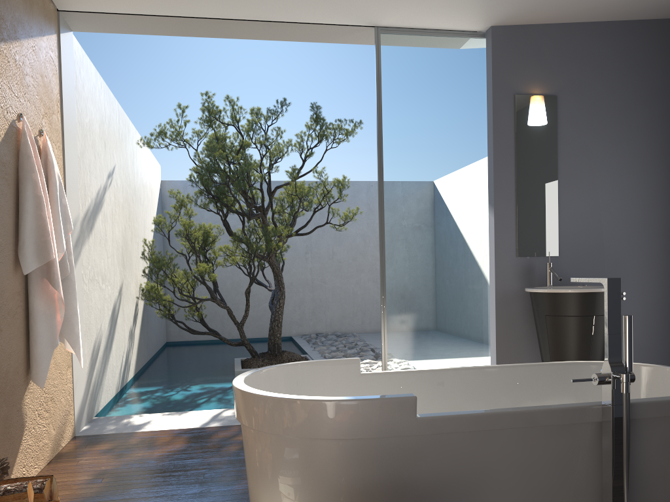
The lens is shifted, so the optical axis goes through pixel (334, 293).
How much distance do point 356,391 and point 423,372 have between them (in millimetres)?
344

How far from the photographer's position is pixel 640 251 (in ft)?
15.6

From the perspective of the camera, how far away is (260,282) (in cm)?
769

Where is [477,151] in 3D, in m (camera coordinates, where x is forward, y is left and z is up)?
(4.61, -1.13, 1.12)

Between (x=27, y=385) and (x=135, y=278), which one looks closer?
(x=27, y=385)

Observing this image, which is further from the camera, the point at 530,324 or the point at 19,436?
the point at 530,324

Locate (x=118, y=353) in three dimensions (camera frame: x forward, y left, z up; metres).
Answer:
(5.79, 2.16, -0.60)

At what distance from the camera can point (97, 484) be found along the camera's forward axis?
124 inches

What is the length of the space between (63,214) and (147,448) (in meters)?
1.60

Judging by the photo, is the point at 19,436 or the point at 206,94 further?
the point at 206,94

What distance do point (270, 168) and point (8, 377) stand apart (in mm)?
4175

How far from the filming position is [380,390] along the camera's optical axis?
2.79 meters

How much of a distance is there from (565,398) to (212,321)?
783 centimetres

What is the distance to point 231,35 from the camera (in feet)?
14.8

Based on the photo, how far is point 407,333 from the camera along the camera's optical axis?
456 cm

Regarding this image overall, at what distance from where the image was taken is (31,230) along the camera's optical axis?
3.16m

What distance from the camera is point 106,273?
17.5 ft

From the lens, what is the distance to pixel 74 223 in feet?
14.0

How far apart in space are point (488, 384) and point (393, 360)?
1.69 metres

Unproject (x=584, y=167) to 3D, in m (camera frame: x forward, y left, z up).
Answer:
(4.65, -2.01, 1.01)

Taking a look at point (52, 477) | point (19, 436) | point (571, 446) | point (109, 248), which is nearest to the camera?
point (571, 446)

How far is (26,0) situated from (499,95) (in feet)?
10.8

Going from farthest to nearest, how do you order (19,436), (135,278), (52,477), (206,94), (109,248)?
(135,278) > (206,94) > (109,248) > (19,436) > (52,477)
